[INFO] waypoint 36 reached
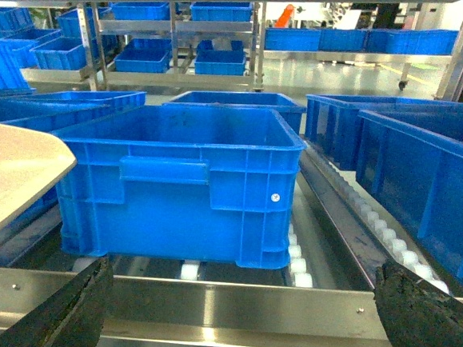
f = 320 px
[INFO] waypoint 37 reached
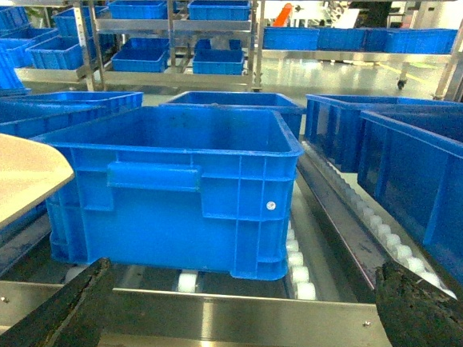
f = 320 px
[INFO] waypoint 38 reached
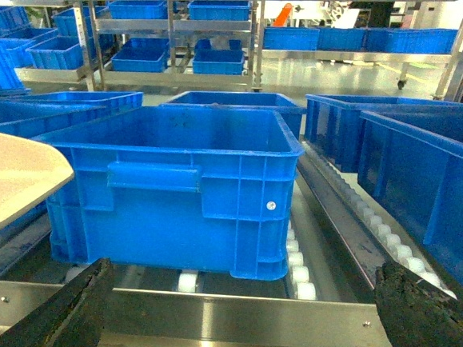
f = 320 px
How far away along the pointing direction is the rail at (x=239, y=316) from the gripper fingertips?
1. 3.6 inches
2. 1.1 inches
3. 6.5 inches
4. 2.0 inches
3
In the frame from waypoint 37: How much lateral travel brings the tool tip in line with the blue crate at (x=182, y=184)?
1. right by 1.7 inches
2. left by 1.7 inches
2
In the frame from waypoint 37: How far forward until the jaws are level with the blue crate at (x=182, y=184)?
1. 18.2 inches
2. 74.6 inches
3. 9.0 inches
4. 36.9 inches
3
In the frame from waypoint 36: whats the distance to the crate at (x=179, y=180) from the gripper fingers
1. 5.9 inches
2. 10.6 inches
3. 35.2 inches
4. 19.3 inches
2
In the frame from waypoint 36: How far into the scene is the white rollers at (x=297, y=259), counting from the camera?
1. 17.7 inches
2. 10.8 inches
1
